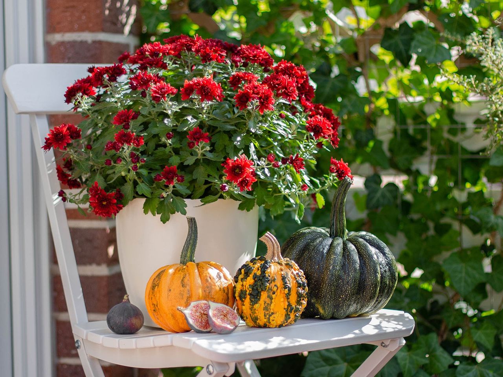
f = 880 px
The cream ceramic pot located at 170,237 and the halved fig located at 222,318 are 19 centimetres apart.
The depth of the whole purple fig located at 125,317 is 111 centimetres.
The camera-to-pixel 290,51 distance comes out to 171 centimetres.
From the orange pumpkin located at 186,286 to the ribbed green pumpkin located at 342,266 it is 20 centimetres.
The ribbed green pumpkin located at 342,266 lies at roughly 113 centimetres from the camera.
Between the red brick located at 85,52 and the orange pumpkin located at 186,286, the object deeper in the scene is the red brick.
